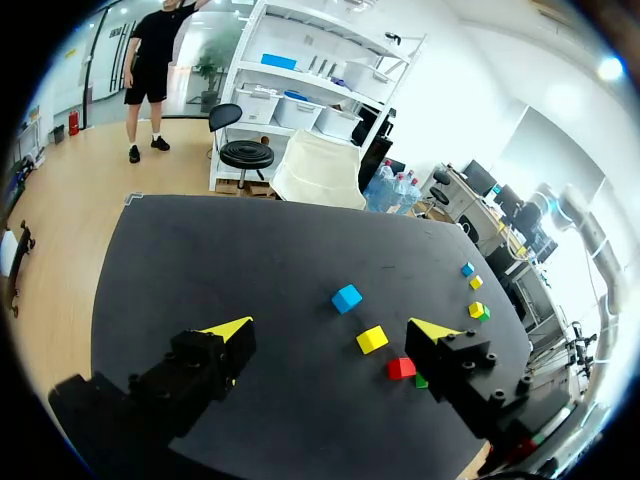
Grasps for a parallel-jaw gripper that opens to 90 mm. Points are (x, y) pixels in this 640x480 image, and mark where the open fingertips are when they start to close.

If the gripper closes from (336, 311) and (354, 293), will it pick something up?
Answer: Yes

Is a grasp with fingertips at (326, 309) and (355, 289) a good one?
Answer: Yes

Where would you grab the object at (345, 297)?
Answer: [[326, 300], [361, 302]]

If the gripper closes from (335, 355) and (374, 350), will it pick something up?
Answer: No

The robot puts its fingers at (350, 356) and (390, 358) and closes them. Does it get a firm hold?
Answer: No

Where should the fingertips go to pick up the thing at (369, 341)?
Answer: [[352, 322], [387, 356]]

